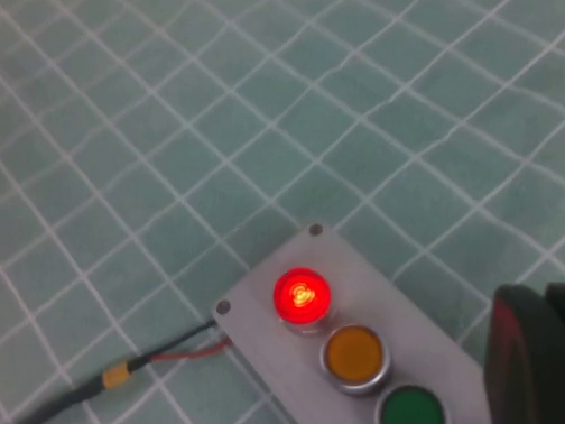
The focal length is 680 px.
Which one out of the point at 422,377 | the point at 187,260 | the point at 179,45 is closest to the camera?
the point at 422,377

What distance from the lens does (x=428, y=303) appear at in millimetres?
363

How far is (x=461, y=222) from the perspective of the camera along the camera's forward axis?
38.8 cm

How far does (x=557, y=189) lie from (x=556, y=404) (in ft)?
1.181

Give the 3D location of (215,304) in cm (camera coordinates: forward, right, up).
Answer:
(32.2, -3.2, -4.4)

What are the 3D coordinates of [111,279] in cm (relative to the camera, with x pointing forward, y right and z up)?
(42.7, -10.8, -4.3)

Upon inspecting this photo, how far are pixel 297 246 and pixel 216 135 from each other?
16.5 centimetres

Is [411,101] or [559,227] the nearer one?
[559,227]

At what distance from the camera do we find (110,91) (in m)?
0.513

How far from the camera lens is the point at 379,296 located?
30.3 centimetres

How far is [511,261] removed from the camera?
0.370 meters

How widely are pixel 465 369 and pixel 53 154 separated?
13.41 inches

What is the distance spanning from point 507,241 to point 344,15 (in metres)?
0.213

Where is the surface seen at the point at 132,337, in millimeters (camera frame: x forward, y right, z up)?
(403, -89, -74)

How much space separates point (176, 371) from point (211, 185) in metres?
0.124

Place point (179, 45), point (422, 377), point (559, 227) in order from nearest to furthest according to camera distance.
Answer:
point (422, 377) < point (559, 227) < point (179, 45)

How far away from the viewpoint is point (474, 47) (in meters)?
0.452

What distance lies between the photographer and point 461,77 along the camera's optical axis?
0.439 meters

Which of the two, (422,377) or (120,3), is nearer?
(422,377)

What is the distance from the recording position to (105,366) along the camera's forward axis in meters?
0.397

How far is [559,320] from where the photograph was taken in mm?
93

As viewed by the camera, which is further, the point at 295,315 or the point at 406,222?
the point at 406,222

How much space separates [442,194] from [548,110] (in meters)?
0.087
